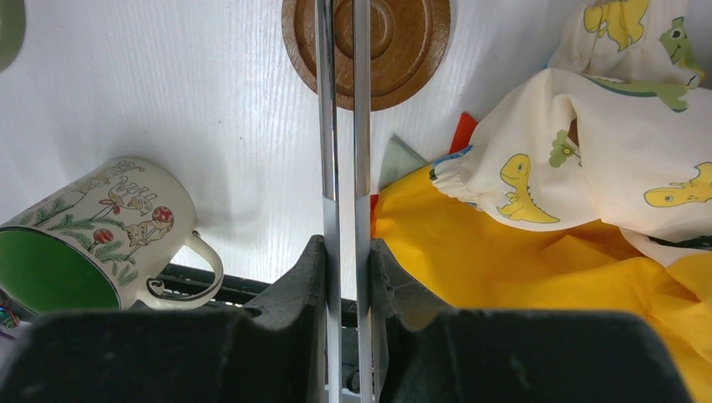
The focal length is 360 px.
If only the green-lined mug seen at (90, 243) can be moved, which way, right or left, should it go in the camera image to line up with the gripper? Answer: right
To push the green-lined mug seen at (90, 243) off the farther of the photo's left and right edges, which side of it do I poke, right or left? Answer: left
